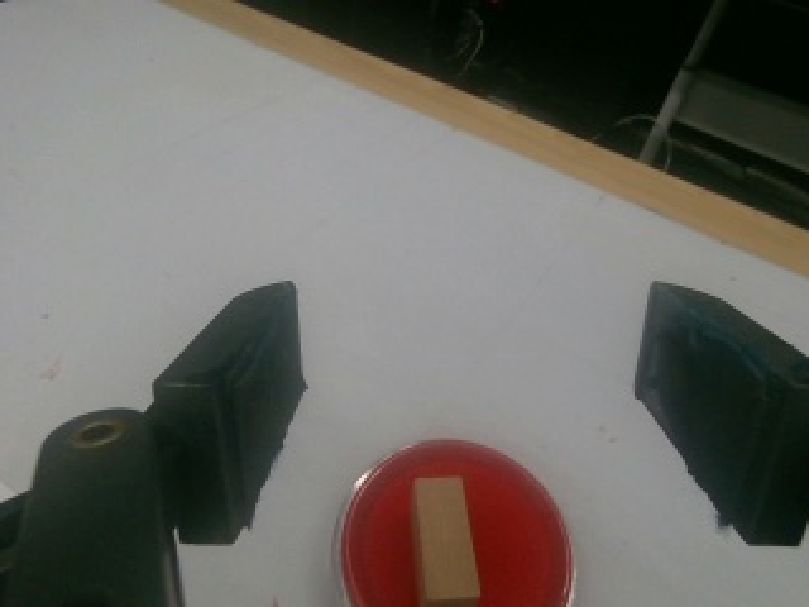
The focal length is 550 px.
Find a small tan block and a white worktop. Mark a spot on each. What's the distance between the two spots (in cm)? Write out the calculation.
Small tan block: at (443, 537), depth ≈ 15.6 cm
White worktop: at (82, 165), depth ≈ 31.7 cm
Difference across the image ≈ 25.2 cm
Depth difference = 31.7 − 15.6 = 16.1 cm
Total distance = √(difference across the image² + depth difference²) = √(25.2² + 16.1²) = 29.9 cm
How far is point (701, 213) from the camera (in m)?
0.40
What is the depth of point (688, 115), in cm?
149.2
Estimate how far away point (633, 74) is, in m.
1.54
